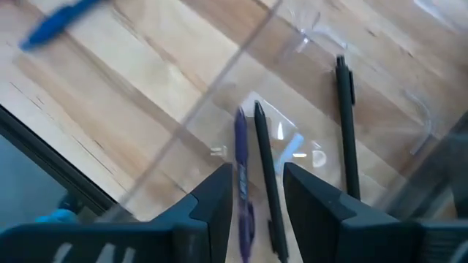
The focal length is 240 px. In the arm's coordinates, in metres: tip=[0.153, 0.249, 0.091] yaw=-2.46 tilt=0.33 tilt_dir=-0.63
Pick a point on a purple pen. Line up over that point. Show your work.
Purple pen: pixel (240, 158)
Where the gripper would land: (260, 149)
Offset right in the image: about -0.018 m
Offset up in the image: about -0.008 m
Image right, in the arm's axes = (cos(yaw), sin(yaw)) = (cos(-2.46), sin(-2.46)) = (-0.777, -0.630)
Image up, in the arm's axes = (-sin(yaw), cos(yaw)) = (0.630, -0.777)
Move = offset right * image right + offset up * image up = -0.018 * (-0.777, -0.630) + (-0.008) * (0.630, -0.777) = (0.009, 0.018) m
Target = tip + move = (0.153, 0.249) + (0.009, 0.018) = (0.162, 0.267) m
Length of the move = sqrt(0.009^2 + 0.018^2) = 0.02012 m
Lined up before moving (within 0.02 m)? 0.02012 >= 0.02, so no
